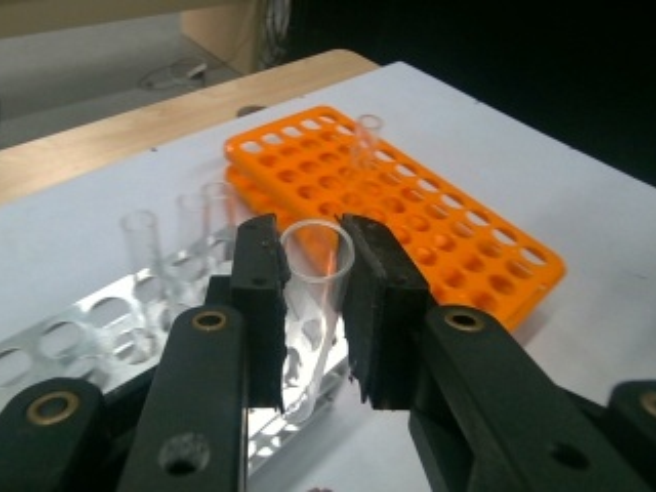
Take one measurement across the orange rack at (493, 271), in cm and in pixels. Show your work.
Actual size ≈ 24.1 cm
Edges: (250, 131), (530, 310)
Apparent size = √((530 − 250)² + (310 − 131)²) = 332 px
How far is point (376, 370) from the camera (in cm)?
8.7
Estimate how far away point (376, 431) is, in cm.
25.8
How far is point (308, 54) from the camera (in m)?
1.469
